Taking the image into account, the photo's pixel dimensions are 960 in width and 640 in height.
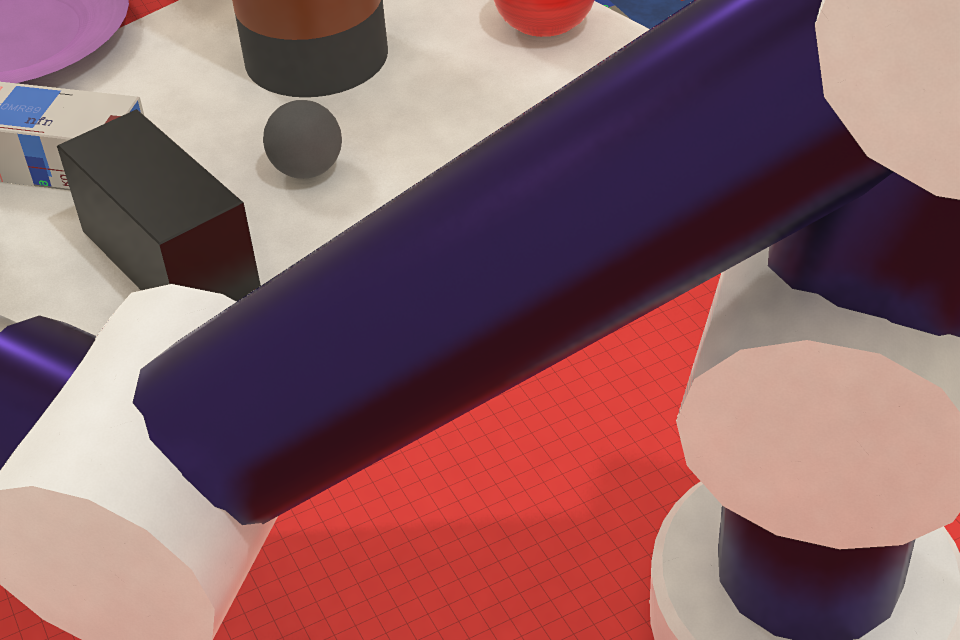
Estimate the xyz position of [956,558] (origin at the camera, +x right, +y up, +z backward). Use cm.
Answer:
(18.4, -9.2, -57.4)

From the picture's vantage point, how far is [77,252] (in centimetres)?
78.6

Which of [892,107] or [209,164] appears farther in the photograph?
[209,164]

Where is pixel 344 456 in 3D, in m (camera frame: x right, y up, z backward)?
(-0.044, -0.044, -0.480)

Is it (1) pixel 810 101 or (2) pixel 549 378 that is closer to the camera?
(1) pixel 810 101

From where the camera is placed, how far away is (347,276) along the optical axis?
0.454 meters

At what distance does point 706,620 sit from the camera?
559 mm

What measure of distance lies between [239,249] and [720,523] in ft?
0.945

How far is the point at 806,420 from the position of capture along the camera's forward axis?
450 mm

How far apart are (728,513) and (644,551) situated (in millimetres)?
93

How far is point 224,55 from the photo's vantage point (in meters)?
0.916

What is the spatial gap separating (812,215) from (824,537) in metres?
0.125

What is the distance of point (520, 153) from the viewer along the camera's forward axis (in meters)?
0.423

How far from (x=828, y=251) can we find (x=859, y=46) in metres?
0.086

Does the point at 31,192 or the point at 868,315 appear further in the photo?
the point at 31,192

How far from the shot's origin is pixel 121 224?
2.401 feet

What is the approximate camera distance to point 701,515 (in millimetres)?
595

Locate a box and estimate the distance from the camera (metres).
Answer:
(158,209), 0.715 metres
